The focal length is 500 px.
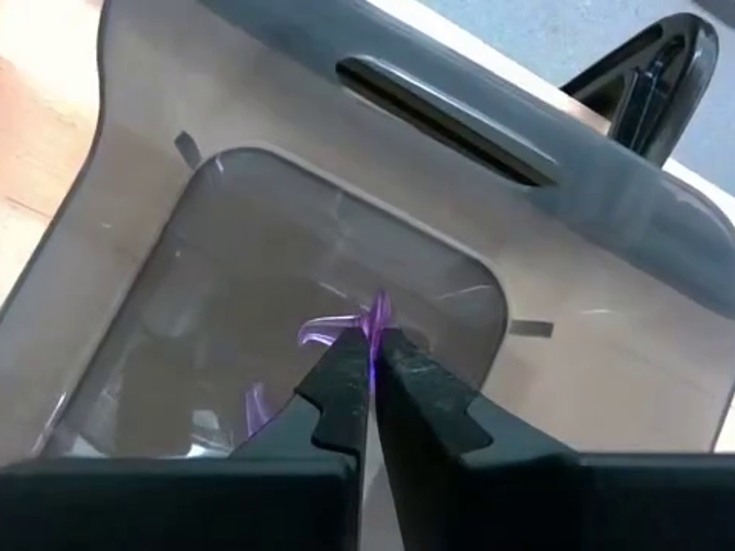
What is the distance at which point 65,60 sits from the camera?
0.155 metres

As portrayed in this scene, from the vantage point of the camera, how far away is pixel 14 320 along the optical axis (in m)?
0.146

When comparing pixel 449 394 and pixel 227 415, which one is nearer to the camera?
pixel 449 394

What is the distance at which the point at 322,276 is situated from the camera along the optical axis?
0.165m

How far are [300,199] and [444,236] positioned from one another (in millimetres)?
51

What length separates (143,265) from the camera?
155 millimetres

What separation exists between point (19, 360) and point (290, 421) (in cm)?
12.6

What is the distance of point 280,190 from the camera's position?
0.542 feet

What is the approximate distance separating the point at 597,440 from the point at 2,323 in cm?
20.0

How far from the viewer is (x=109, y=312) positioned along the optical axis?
15.1 cm

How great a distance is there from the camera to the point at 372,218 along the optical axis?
170 millimetres

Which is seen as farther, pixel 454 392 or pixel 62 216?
pixel 62 216

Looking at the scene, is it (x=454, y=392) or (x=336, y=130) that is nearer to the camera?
(x=454, y=392)

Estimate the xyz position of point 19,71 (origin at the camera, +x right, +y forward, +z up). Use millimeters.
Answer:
(-113, 152, 67)

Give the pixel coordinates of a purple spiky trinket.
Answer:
(374,325)

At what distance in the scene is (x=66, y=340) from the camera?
0.149m

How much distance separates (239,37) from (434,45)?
0.311 ft

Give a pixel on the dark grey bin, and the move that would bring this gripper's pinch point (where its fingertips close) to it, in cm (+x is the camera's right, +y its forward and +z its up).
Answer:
(642, 230), offset (6.1, 0.9, 2.9)

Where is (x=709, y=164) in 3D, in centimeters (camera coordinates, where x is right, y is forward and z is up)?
(80.8, 122.2, 26.3)
